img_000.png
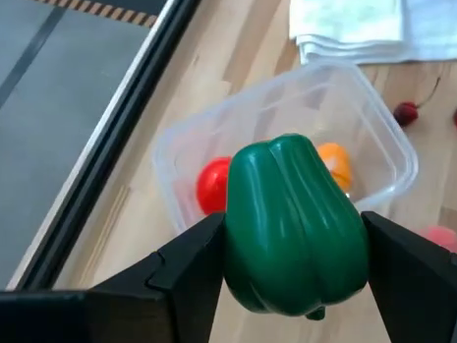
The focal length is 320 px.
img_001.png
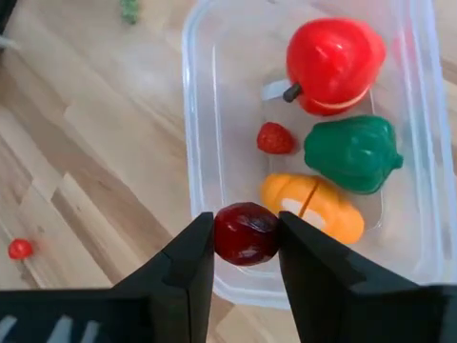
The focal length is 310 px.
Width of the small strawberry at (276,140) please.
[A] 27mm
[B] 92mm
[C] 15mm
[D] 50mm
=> A
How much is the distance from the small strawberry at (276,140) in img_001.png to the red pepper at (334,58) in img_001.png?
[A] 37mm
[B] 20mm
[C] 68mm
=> C
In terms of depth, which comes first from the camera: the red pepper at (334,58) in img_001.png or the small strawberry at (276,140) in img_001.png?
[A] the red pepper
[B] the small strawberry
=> A
